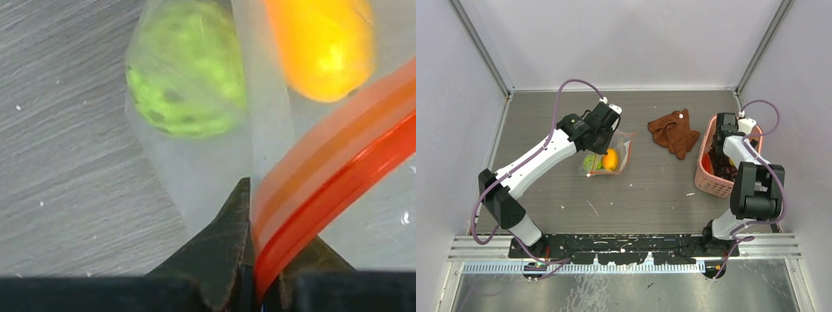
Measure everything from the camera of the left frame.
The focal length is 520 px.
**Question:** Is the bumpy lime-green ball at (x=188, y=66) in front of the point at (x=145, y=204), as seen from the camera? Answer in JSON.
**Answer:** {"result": true}

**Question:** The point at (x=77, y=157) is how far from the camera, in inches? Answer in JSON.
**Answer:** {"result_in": 14.9}

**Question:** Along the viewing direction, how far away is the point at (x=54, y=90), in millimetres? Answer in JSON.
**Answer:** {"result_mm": 364}

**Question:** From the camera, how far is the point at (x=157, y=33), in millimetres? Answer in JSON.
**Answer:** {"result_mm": 316}

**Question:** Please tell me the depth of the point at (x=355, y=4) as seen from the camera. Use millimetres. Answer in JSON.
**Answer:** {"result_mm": 259}

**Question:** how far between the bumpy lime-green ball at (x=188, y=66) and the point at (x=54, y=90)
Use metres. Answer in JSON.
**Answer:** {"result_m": 0.109}

